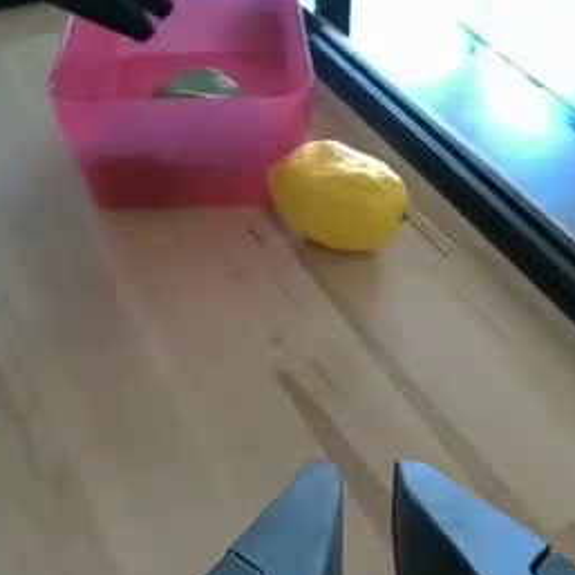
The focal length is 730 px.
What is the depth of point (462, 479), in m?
0.287
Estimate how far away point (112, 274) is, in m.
0.355
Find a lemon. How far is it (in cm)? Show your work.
Pixel: (341, 191)
Edges: (273, 169), (400, 224)
Size in pixels = sqrt((400 - 273)**2 + (224 - 169)**2) = 138 px
Physical size ~ 6.7 cm
Depth = focal length * physical size / size in pixels = 730 * 6.7 / 138 = 35.4 cm
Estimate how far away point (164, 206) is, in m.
0.389
